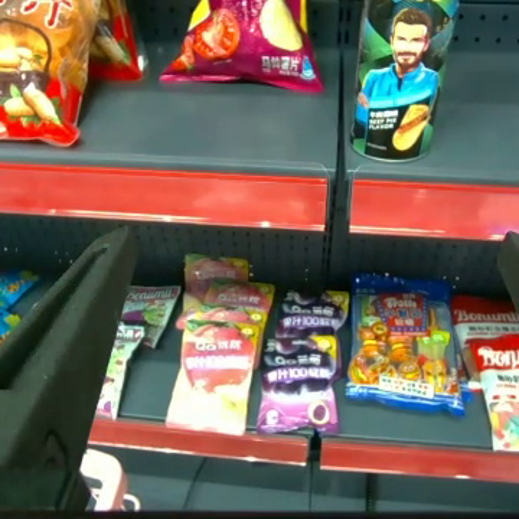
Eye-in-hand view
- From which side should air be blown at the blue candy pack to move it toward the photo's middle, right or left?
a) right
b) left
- a
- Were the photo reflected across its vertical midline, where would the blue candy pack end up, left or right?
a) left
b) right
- a
